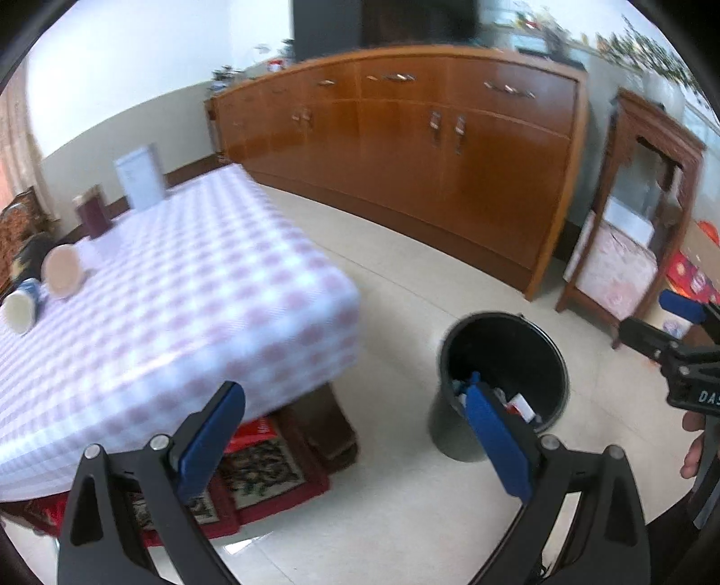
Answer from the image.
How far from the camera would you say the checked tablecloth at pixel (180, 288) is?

21.0 cm.

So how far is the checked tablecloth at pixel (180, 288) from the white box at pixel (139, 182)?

37.8 cm.

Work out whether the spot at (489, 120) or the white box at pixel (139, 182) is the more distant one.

The spot at (489, 120).

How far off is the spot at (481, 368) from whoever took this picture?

54.1 cm.

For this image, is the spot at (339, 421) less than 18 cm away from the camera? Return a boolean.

False

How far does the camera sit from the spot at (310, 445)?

42.3 cm.

